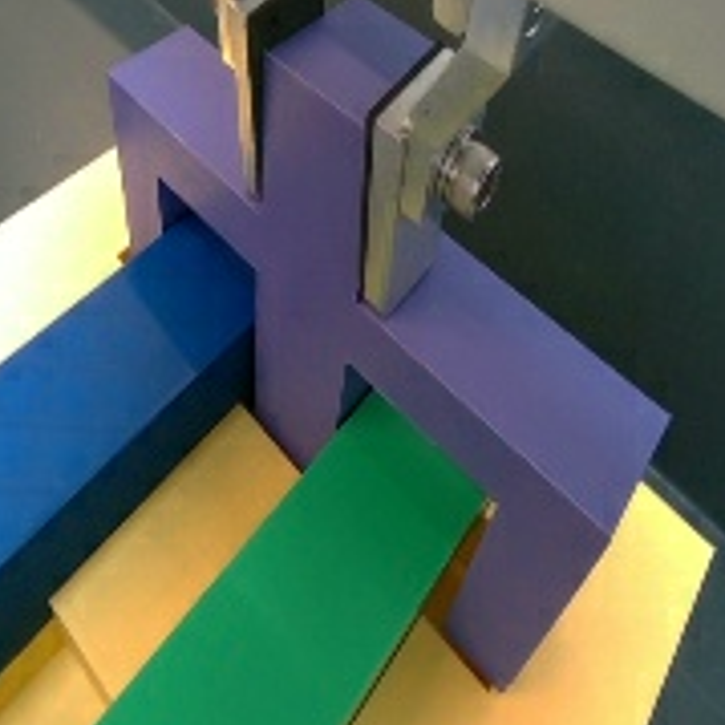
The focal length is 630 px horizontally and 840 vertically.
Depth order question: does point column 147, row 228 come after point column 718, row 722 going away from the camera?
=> no
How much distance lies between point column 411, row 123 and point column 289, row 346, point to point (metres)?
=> 0.07 metres
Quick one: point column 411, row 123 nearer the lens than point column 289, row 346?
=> yes
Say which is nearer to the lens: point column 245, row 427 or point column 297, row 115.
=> point column 297, row 115
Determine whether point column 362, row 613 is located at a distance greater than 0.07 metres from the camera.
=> yes
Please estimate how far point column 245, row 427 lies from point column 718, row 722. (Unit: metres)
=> 0.19 metres
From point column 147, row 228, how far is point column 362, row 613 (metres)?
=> 0.11 metres
